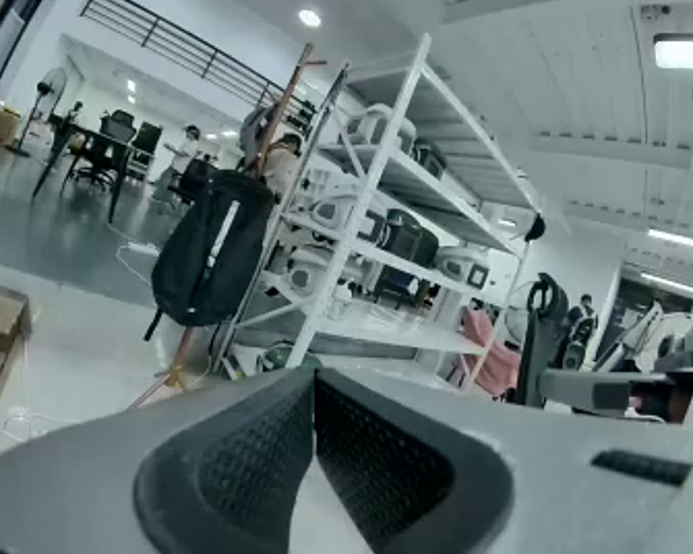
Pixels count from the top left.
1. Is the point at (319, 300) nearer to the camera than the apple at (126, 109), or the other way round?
I can't tell, because I don't see any apple.
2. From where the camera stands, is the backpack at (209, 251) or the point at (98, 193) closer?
Going with the backpack at (209, 251).
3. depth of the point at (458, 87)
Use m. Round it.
About 2.8 m.
